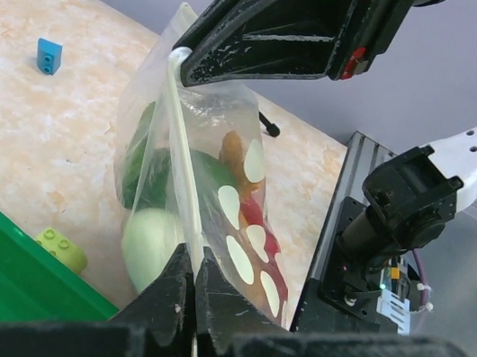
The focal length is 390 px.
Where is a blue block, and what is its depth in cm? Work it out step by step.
Position in the image: (50, 50)
Endpoints: (47, 74), (50, 41)
Apparent size = sqrt((50 - 47)^2 + (74 - 41)^2) = 33 px
Actual size: about 4.2 cm
Distance = focal length * actual size / apparent size = 390 * 4.2 / 33 = 49.6 cm
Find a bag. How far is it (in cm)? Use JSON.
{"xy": [214, 149], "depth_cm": 23.0}
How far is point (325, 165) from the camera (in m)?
0.62
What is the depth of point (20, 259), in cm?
30.2
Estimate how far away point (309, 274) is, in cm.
46.0
